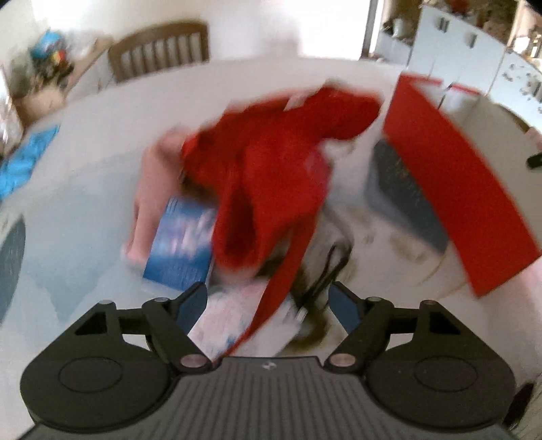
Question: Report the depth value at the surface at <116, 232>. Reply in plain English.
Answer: Somewhere near 0.246 metres.

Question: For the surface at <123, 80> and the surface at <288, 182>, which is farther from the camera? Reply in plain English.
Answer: The surface at <123, 80> is the more distant one.

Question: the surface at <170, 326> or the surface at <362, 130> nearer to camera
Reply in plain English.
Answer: The surface at <170, 326> is closest.

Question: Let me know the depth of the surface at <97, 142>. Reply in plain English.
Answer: Approximately 0.339 metres.

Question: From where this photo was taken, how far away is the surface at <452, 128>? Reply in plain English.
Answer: 0.193 metres.

